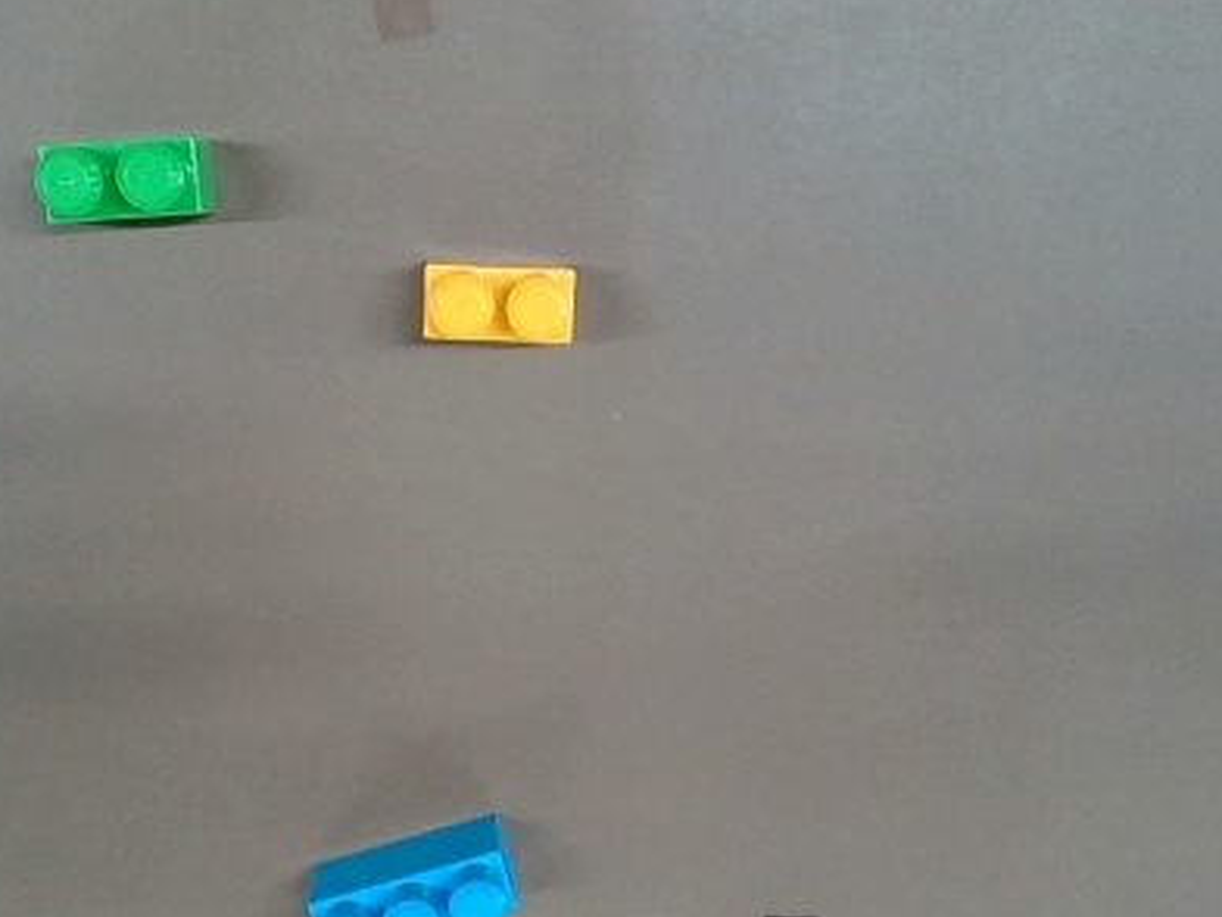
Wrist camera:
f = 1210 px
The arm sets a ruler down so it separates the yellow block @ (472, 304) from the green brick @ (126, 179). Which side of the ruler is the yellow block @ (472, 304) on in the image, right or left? right
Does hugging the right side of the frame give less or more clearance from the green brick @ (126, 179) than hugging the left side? more
